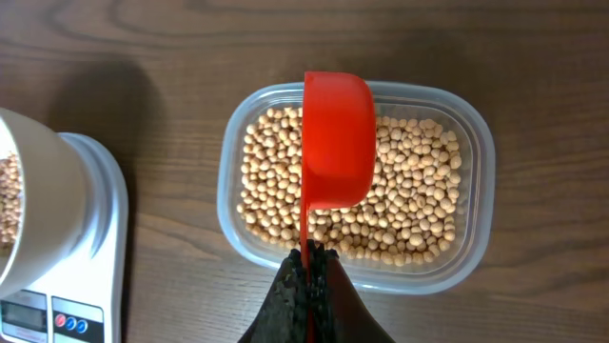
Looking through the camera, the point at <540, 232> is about 215 millimetres away.
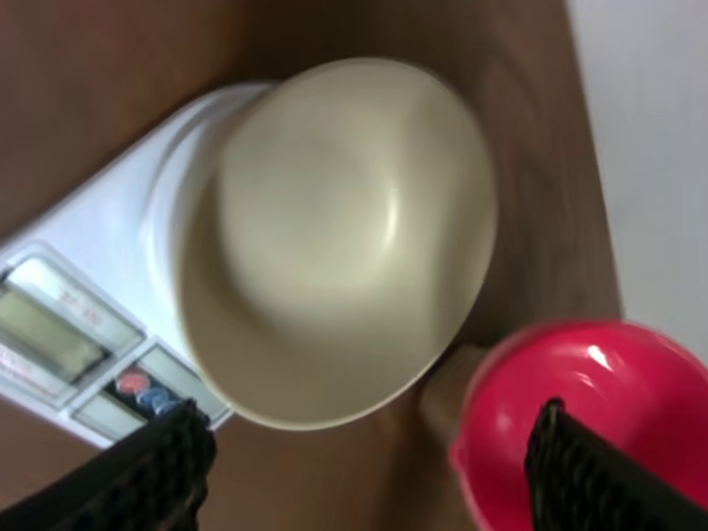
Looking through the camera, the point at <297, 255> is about 267 millimetres away.
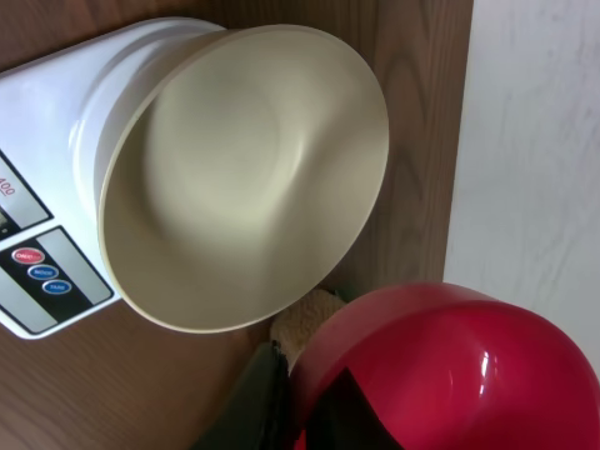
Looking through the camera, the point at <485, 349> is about 101 millimetres away.
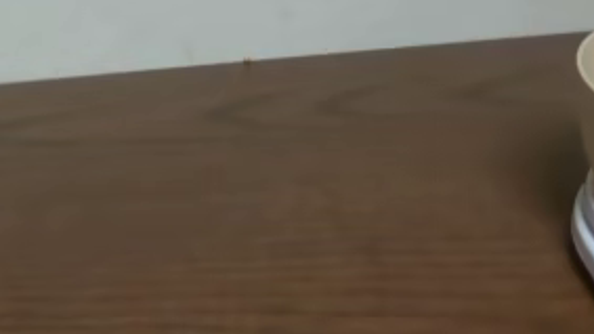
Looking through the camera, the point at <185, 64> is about 610 millimetres away.
